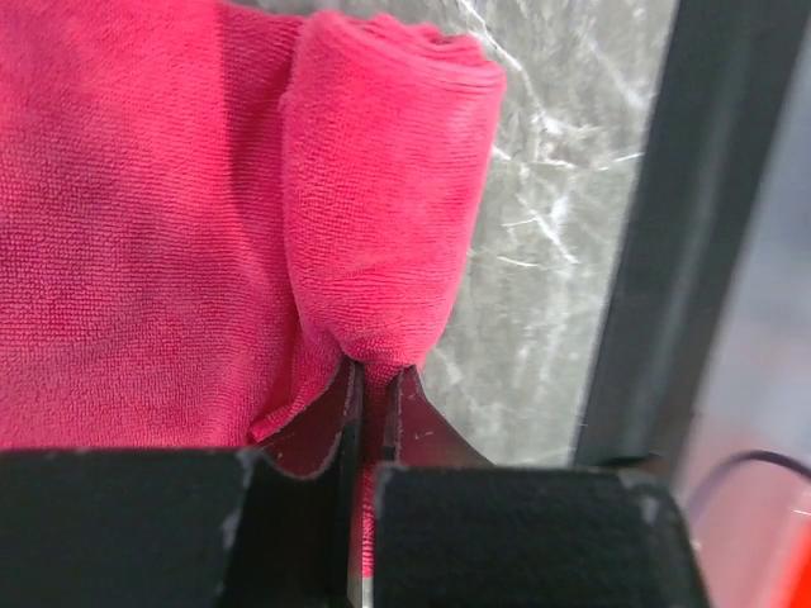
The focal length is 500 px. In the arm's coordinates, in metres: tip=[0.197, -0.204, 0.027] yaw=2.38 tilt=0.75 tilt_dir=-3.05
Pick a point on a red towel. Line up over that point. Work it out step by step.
Red towel: at (241, 189)
Where the gripper would land: (359, 346)
Error right in the picture ≈ -0.033 m
Error up in the picture ≈ 0.052 m
Picture right, in the arm's axes = (cos(yaw), sin(yaw)) = (cos(2.38), sin(2.38)) = (-0.724, 0.690)
Picture up, in the arm's axes = (-sin(yaw), cos(yaw)) = (-0.690, -0.724)
Move = error right × picture right + error up × picture up = -0.033 × (-0.724, 0.690) + 0.052 × (-0.690, -0.724) = (-0.012, -0.060) m
New position = tip + move = (0.197, -0.204) + (-0.012, -0.060) = (0.185, -0.264) m
Distance to move = √((-0.012)² + (-0.060)²) = 0.061 m
Lined up already (within 0.02 m)? 0.061 ≥ 0.02, so no
